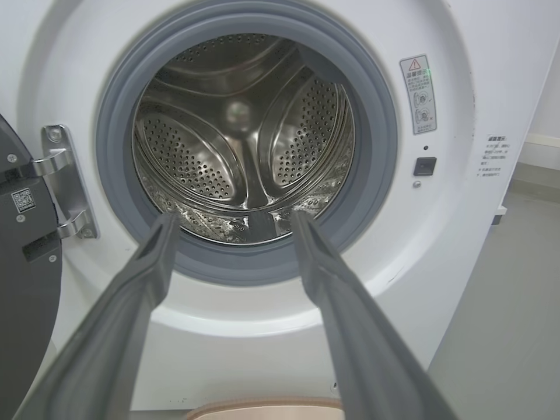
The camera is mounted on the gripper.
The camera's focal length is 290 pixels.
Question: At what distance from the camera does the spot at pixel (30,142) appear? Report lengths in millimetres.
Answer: 263 millimetres

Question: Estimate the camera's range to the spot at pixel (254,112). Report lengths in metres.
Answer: 0.670 metres

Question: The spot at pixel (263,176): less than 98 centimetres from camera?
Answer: Yes

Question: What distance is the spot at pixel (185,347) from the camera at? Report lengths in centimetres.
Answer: 42.7 centimetres

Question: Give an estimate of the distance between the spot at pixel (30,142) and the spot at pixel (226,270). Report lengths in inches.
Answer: 10.9 inches

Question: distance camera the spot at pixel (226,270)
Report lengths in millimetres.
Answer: 394 millimetres

